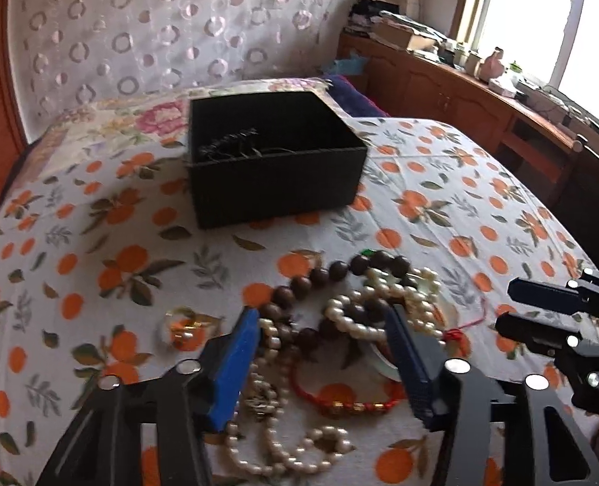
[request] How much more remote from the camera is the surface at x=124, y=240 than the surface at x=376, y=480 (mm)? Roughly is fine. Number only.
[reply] 87
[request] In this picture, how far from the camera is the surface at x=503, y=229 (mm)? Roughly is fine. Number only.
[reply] 238
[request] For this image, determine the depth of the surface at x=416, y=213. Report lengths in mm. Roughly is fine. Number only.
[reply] 238
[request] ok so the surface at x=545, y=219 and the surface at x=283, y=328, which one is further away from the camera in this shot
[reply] surface at x=545, y=219
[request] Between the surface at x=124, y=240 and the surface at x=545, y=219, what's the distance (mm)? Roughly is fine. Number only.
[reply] 456
